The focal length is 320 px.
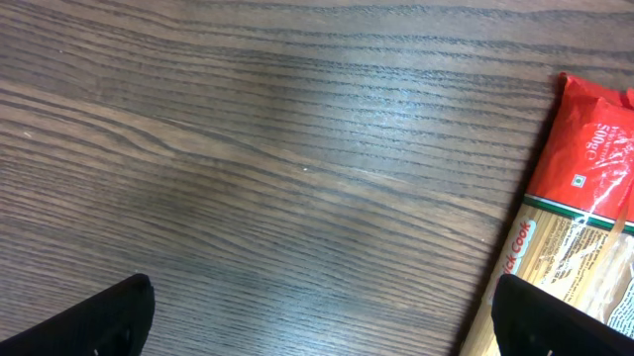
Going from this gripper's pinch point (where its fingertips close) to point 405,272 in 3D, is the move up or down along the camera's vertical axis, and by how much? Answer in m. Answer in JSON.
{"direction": "down", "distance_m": 0.020}

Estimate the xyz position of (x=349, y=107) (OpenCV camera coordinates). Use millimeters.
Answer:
(16, -38, 169)

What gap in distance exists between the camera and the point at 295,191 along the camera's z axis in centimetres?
17.5

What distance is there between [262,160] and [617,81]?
196mm

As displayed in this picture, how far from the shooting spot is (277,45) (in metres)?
0.164

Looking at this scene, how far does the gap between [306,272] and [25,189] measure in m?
0.158

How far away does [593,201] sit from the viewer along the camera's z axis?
0.161 meters

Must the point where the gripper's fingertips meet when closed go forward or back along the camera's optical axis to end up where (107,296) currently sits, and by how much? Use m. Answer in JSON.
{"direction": "back", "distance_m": 0.020}

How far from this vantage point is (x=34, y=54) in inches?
6.32

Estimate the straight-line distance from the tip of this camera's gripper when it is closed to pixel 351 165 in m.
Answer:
0.091

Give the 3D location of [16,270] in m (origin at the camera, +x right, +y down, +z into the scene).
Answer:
(-0.168, 0.051, 0.177)

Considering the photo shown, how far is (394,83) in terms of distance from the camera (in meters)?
0.168

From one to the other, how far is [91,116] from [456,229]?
206mm

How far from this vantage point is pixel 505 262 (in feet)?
0.586

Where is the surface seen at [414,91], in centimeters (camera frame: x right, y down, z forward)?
(5.0, -4.6, 16.9)

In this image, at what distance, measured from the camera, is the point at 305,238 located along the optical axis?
0.179 m

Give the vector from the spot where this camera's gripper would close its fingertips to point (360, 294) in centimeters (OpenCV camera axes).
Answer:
(2.5, 3.3, 9.0)

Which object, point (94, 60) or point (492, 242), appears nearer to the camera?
point (94, 60)

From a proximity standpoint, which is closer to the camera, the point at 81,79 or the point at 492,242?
the point at 81,79

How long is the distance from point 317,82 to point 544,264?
6.04 inches

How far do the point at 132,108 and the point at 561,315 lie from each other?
0.190 meters

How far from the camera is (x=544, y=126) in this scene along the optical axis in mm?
174

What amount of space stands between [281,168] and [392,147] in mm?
61

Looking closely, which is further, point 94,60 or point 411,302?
point 411,302

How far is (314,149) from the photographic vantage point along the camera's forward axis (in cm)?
17.2
